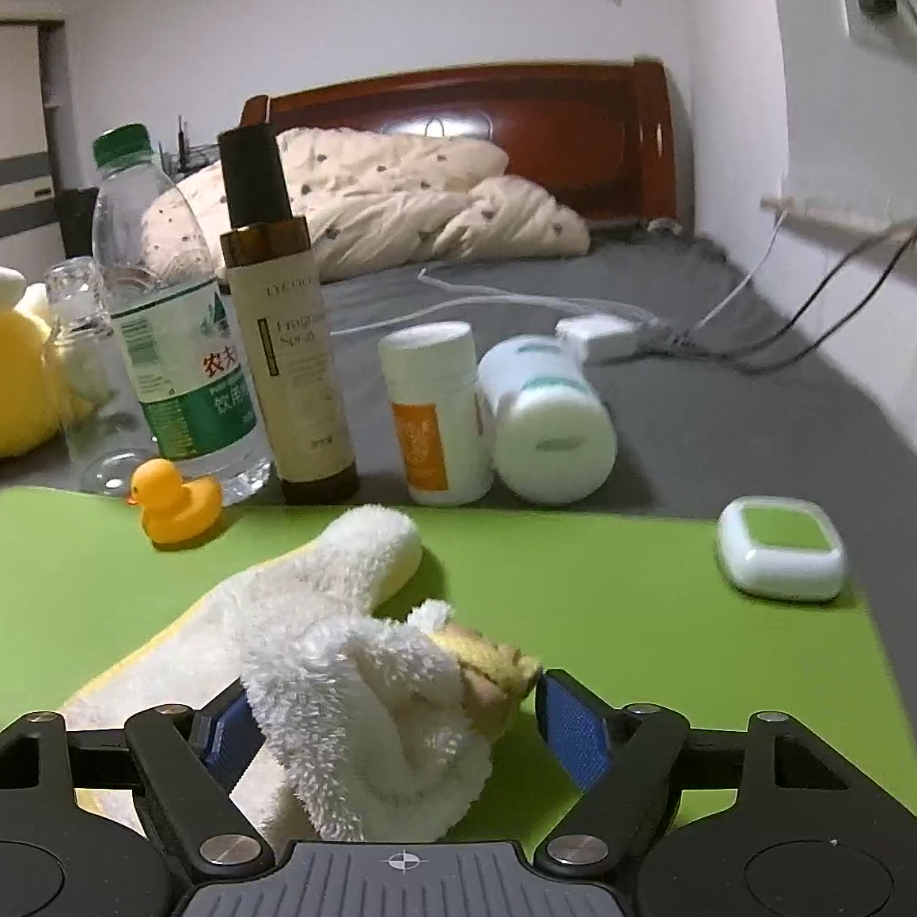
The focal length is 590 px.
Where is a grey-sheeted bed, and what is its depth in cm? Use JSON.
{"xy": [759, 430], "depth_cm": 31.7}
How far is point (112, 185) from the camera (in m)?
0.235
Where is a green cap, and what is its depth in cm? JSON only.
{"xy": [123, 146], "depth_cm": 22.6}
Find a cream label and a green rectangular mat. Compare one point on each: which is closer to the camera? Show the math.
Cream label: at (290, 328), depth ≈ 26.0 cm
Green rectangular mat: at (563, 574), depth ≈ 22.8 cm
Compare the depths: 22.8 < 26.0
Closer to the camera: green rectangular mat
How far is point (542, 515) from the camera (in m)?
0.266
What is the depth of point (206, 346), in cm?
28.1
